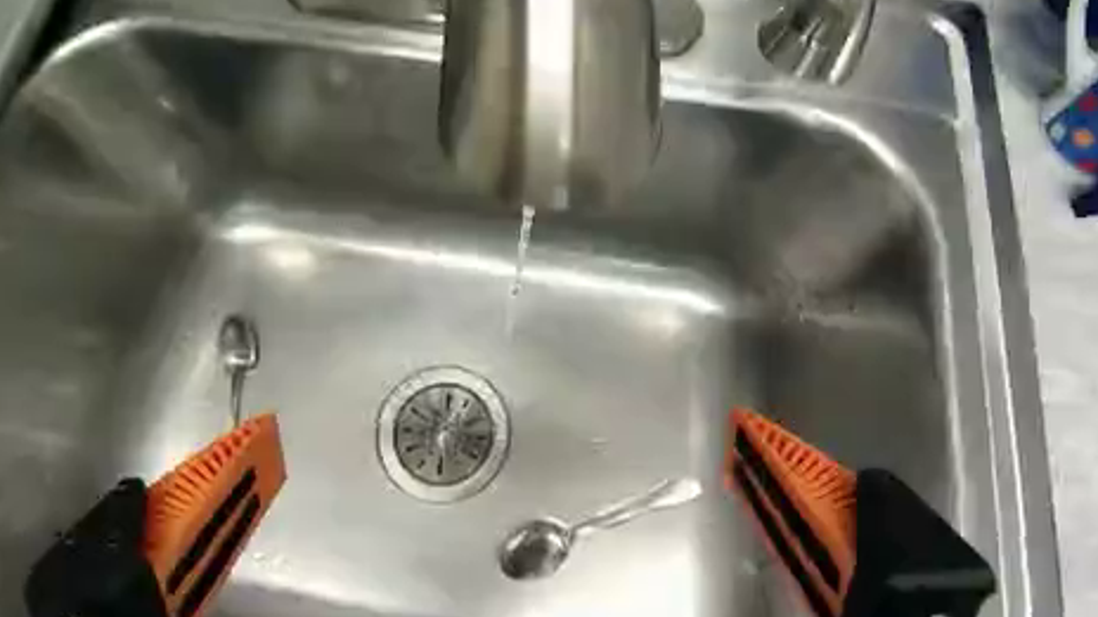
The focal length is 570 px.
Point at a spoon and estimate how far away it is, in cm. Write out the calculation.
Position in the image: (538, 544)
Endpoints: (501, 561), (698, 495)
Size in pixels = √((698 - 501)² + (561 - 495)²) = 208 px
Physical size ≈ 16.8 cm
Distance = focal length · physical size / size in pixels = 570 · 16.8 / 208 = 46.0 cm
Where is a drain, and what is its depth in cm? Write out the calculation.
Position in the image: (443, 424)
Endpoints: (442, 367), (442, 502)
Size in pixels = 502 - 367 = 135 px
Physical size ≈ 11.2 cm
Distance = focal length · physical size / size in pixels = 570 · 11.2 / 135 = 47.3 cm
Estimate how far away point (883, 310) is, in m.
0.34
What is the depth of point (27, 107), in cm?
33.3
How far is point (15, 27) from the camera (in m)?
0.31
